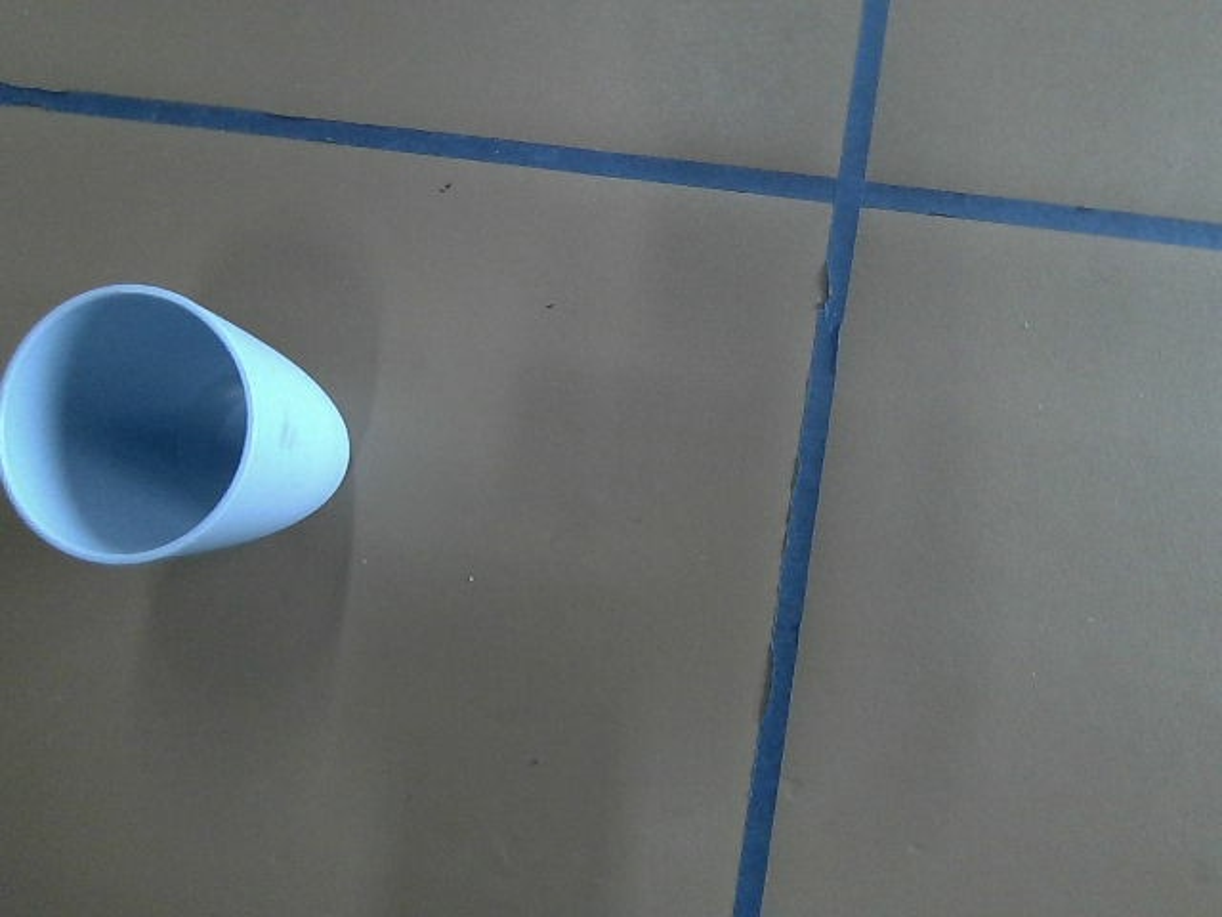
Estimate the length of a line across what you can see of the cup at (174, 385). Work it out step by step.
True size ≈ 7.3 cm
Edge pixels: (174, 293), (174, 554)
Apparent size = 554 - 293 = 261 px
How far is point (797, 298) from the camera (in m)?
0.343
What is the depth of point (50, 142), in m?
0.370
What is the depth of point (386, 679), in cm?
34.3
